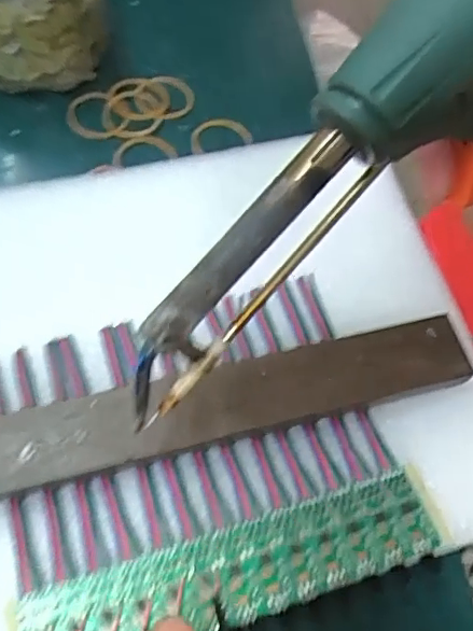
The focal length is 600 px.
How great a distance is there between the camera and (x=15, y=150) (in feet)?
1.116

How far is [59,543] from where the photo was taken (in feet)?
0.726

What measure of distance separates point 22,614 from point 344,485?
0.129 meters

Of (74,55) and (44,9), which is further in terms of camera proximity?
(74,55)

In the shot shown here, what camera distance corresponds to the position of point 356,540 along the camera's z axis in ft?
0.760

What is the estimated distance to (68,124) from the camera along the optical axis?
1.089 ft

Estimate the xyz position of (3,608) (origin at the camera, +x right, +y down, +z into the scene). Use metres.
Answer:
(-0.082, 0.104, 0.209)

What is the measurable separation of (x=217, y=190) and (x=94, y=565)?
18.6 cm

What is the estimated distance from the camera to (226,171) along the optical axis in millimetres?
309

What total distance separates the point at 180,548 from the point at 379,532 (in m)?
0.077

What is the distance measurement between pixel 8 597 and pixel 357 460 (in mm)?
142

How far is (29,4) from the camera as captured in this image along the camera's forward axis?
0.954 feet

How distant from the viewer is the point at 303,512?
235 millimetres

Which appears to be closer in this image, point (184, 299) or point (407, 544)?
point (184, 299)

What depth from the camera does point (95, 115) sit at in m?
0.332

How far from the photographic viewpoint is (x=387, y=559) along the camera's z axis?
229 millimetres

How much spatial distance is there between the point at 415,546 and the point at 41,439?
0.484 feet

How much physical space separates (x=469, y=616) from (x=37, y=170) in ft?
1.012

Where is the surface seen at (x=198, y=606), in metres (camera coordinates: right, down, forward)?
(-0.013, 0.104, 0.213)

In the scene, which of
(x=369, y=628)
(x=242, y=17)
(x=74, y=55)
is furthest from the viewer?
(x=242, y=17)

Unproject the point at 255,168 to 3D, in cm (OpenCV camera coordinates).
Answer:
(1.0, -7.6, 31.1)

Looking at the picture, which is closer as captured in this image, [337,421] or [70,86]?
[337,421]

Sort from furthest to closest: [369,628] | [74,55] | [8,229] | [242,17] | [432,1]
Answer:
[242,17] > [74,55] > [8,229] > [369,628] > [432,1]
